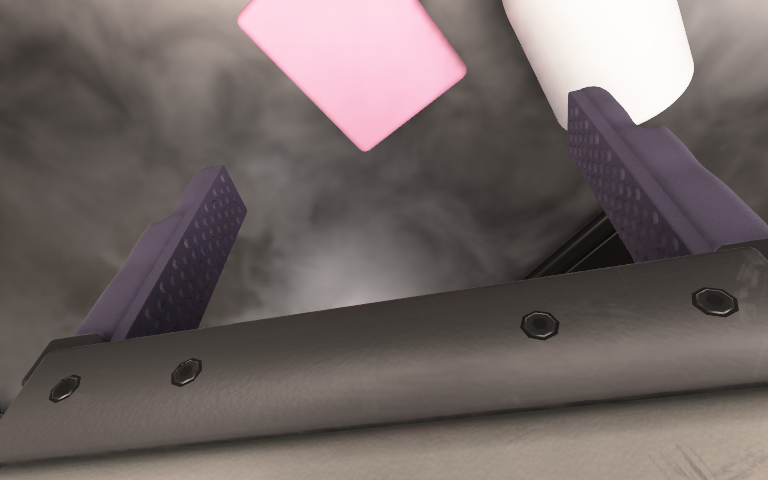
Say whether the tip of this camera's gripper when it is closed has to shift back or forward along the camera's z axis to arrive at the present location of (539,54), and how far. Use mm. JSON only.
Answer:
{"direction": "forward", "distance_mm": 31}

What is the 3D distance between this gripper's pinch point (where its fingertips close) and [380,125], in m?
0.09

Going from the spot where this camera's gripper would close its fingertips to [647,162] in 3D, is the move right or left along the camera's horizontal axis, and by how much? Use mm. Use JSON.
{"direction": "right", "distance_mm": 55}

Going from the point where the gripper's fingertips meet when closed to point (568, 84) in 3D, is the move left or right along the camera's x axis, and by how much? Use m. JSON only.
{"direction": "right", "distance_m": 0.071}

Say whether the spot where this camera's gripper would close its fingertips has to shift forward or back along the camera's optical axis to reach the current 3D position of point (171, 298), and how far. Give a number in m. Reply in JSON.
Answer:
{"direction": "back", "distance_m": 0.037}

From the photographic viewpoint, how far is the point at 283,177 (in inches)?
10.60

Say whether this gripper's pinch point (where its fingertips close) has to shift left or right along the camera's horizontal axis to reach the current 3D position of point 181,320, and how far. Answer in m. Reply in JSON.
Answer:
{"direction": "left", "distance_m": 0.054}

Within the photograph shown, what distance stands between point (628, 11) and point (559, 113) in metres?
0.05

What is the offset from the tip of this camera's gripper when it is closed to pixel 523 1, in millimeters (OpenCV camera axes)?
(49, -60, 17)

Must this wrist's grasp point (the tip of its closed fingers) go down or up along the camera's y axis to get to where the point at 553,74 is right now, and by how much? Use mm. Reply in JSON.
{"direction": "up", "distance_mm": 39}

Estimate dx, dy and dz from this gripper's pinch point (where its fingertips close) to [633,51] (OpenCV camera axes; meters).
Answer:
(0.088, -0.041, 0.016)

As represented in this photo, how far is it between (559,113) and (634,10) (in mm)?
50

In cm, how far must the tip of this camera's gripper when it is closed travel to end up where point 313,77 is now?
9.6

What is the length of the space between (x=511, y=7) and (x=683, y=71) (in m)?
0.07

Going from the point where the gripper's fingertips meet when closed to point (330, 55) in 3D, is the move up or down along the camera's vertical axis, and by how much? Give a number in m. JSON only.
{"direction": "up", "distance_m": 0.060}

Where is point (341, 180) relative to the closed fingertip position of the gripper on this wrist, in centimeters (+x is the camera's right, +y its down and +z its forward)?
(-2.8, -0.8, 12.0)

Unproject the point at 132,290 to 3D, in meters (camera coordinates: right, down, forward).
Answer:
(-0.059, 0.012, 0.108)

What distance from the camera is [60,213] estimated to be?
0.949 feet

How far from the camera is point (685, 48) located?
17.7cm

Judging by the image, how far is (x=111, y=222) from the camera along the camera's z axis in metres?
0.29
